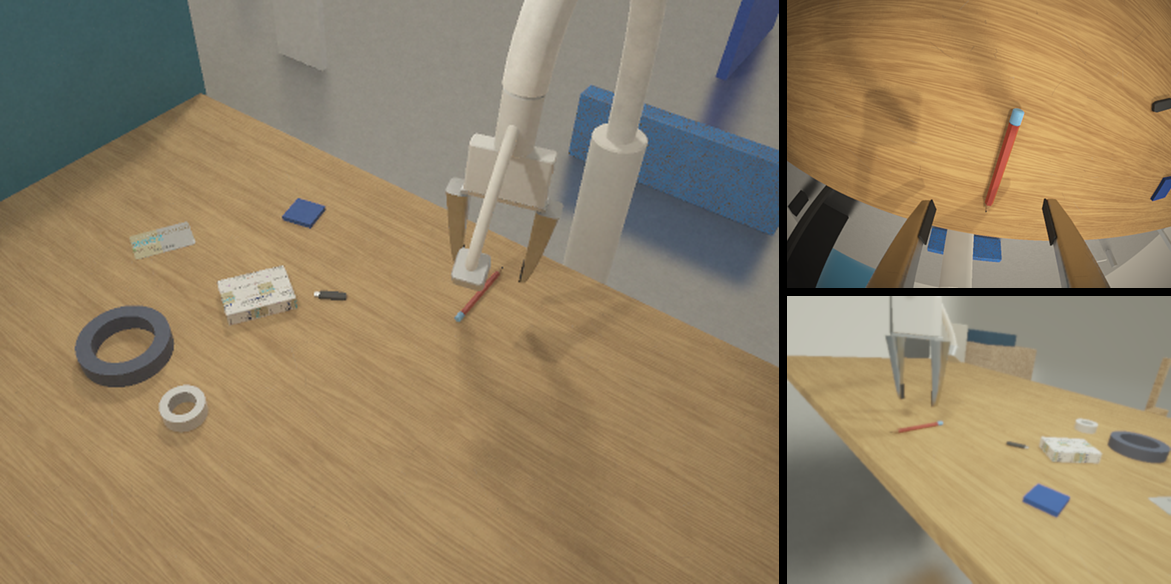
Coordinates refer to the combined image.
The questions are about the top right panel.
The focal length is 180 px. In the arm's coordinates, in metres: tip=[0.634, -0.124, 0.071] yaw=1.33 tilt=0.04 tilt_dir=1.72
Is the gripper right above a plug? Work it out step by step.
Plug: pixel (1162, 105)
Where the gripper would land: (987, 162)
Error right in the image ≈ 0.192 m
Error up in the image ≈ 0.062 m
Image right, in the arm's axes = (cos(yaw), sin(yaw)) = (cos(1.33), sin(1.33)) = (0.238, 0.971)
Image up, in the arm's axes = (-sin(yaw), cos(yaw)) = (-0.971, 0.238)
Move = error right × image right + error up × image up = 0.192 × (0.238, 0.971) + 0.062 × (-0.971, 0.238) = (-0.015, 0.201) m
Goal = tip + move = (0.634, -0.124) + (-0.015, 0.201) = (0.619, 0.077) m
Length of the move = √((-0.015)² + 0.201²) = 0.202 m
Lined up (within 0.02 m)? 0.202 ≥ 0.02, so no
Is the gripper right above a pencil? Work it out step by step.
Pencil: pixel (1004, 155)
Where the gripper would land: (987, 162)
Error right in the image ≈ 0.015 m
Error up in the image ≈ 0.012 m
Image right, in the arm's axes = (cos(yaw), sin(yaw)) = (cos(1.33), sin(1.33)) = (0.238, 0.971)
Image up, in the arm's axes = (-sin(yaw), cos(yaw)) = (-0.971, 0.238)
Move = error right × image right + error up × image up = 0.015 × (0.238, 0.971) + 0.012 × (-0.971, 0.238) = (-0.008, 0.017) m
Goal = tip + move = (0.634, -0.124) + (-0.008, 0.017) = (0.626, -0.107) m
Length of the move = √((-0.008)² + 0.017²) = 0.019 m
Lined up (within 0.02 m)? 0.019 < 0.02, so yes
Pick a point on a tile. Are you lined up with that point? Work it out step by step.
Tile: pixel (1164, 188)
Where the gripper would land: (987, 162)
Error right in the image ≈ 0.291 m
Error up in the image ≈ -0.079 m
Image right, in the arm's axes = (cos(yaw), sin(yaw)) = (cos(1.33), sin(1.33)) = (0.238, 0.971)
Image up, in the arm's axes = (-sin(yaw), cos(yaw)) = (-0.971, 0.238)
Move = error right × image right + error up × image up = 0.291 × (0.238, 0.971) + (-0.079) × (-0.971, 0.238) = (0.146, 0.264) m
Goal = tip + move = (0.634, -0.124) + (0.146, 0.264) = (0.780, 0.140) m
Length of the move = √(0.146² + 0.264²) = 0.302 m
Lined up (within 0.02 m)? 0.302 ≥ 0.02, so no
